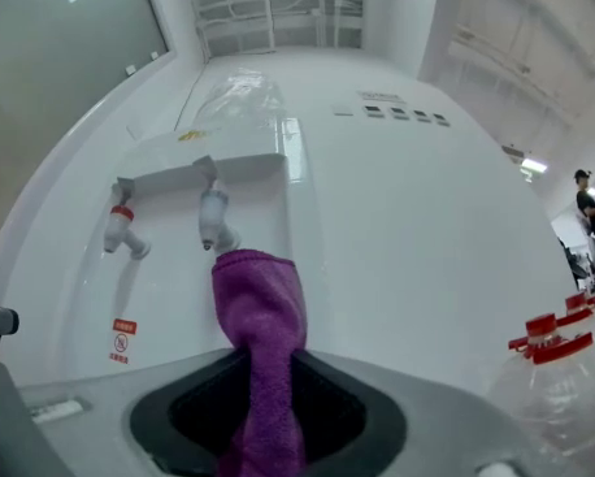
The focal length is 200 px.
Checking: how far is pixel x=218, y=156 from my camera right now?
The estimated depth of pixel x=218, y=156 from the camera is 20.7 cm.
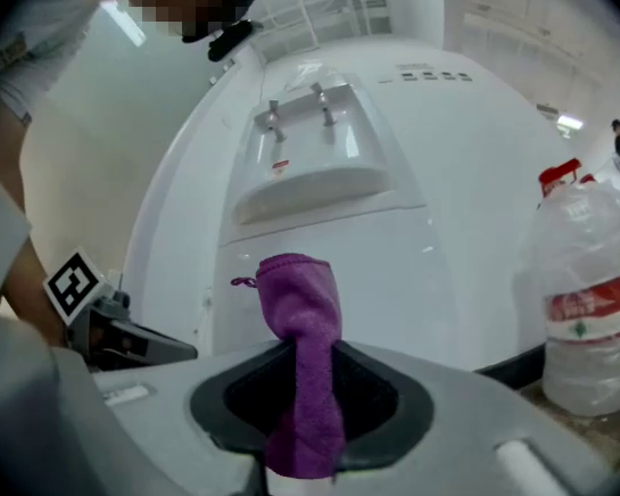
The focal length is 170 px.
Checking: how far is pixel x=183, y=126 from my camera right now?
The estimated depth of pixel x=183, y=126 from the camera is 64.6 cm.
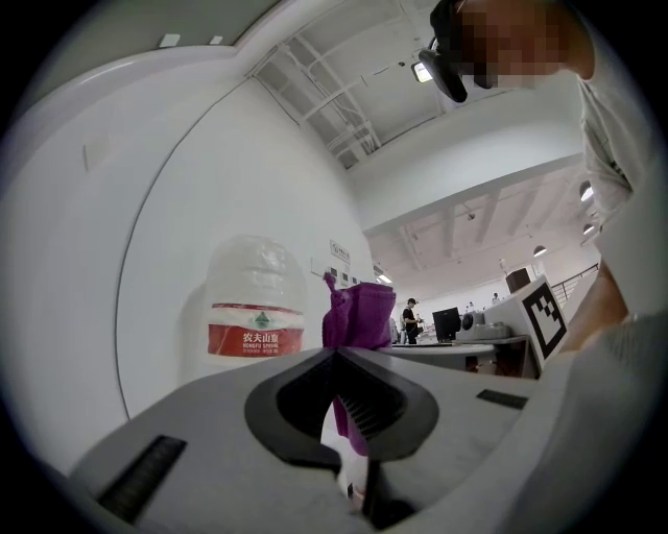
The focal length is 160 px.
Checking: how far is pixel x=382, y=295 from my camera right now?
The estimated depth of pixel x=382, y=295 from the camera is 11.5 cm.
